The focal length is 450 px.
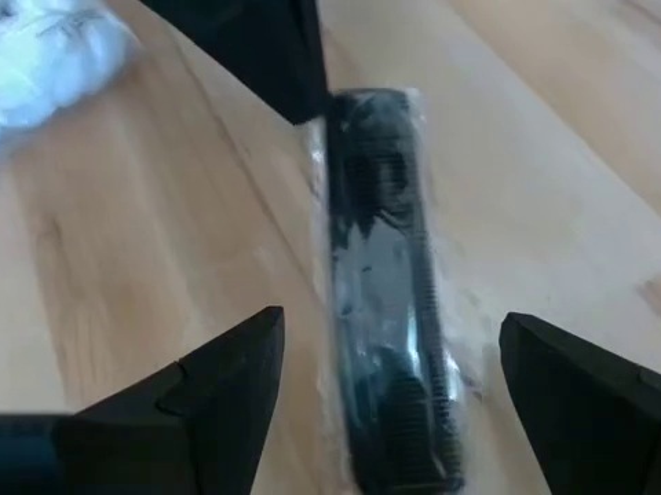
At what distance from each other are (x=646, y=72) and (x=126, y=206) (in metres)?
0.182

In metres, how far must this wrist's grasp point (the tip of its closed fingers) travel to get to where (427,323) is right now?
0.018

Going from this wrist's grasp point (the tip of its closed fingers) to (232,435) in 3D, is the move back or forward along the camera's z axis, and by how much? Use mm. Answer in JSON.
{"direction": "back", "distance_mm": 36}

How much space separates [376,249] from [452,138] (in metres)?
0.047

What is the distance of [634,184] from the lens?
129 millimetres

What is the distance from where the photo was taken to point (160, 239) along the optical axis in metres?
0.149

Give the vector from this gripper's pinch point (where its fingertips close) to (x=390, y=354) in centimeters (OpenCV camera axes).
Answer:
(0.1, 1.0, 1.3)

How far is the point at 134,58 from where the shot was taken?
0.610ft

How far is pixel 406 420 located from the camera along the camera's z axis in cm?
11.4

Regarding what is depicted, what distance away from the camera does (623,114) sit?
13.8cm

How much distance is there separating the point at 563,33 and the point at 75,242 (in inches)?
7.31

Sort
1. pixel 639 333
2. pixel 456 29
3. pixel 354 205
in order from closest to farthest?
pixel 639 333, pixel 354 205, pixel 456 29

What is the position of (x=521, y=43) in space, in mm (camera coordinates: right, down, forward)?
(69, -73, 157)

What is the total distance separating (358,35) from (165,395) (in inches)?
6.00

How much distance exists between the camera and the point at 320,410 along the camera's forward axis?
11.9cm

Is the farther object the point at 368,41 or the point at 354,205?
the point at 368,41

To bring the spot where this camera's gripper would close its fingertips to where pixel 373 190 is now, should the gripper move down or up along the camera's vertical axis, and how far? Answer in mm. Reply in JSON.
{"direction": "up", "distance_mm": 37}

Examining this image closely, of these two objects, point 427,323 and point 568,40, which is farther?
point 568,40

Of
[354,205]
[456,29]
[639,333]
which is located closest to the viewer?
[639,333]

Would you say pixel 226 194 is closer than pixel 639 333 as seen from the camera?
No

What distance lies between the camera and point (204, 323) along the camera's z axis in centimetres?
13.4

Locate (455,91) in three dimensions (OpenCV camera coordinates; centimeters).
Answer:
(4.3, -5.4, 15.3)

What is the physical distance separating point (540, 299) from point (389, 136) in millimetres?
71

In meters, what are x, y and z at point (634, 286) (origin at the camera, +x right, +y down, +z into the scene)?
(0.083, 0.011, 0.117)

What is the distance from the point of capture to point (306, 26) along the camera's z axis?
5.07 inches

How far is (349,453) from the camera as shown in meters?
0.113

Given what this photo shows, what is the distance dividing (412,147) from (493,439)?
0.296ft
